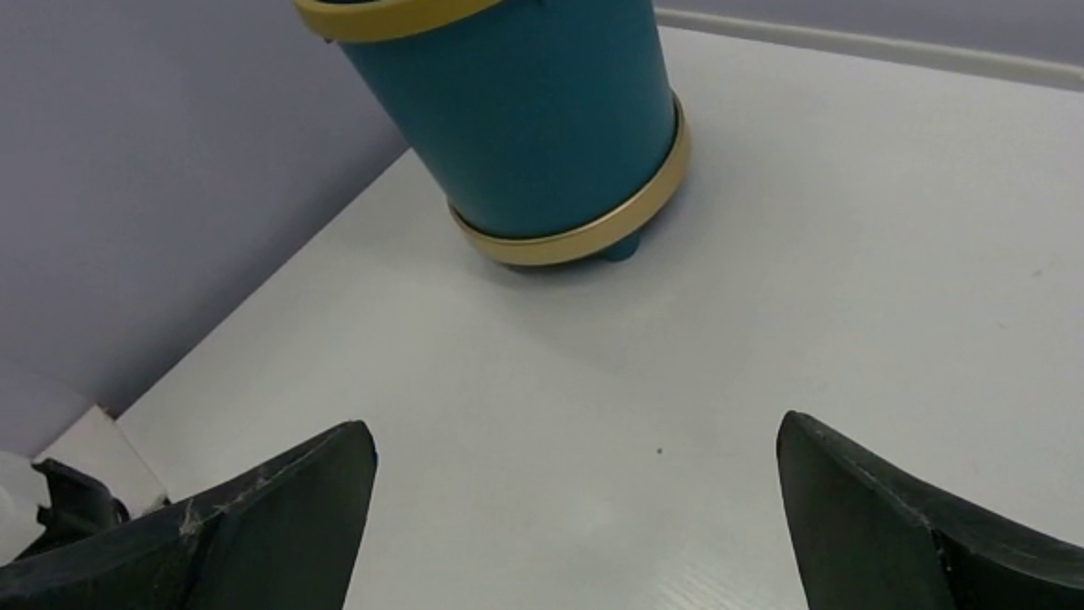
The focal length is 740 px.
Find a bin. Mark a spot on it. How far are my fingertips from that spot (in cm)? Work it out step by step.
Where the fingertips would meet: at (574, 433), depth ~ 14.9 cm
Bin: at (515, 69), depth ~ 46.1 cm
Ahead = object depth - fingertip depth = 46.1 - 14.9 = 31.2 cm
Right of the fingertips ~ -4.8 cm
Down from the fingertips ~ -18.7 cm
Straight-line distance = sqrt(ahead**2 + right**2 + down**2) = sqrt(31.2**2 + (-4.8)**2 + (-18.7)**2) = 36.7 cm
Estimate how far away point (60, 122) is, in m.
0.630
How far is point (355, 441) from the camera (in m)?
0.137
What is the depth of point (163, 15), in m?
0.652
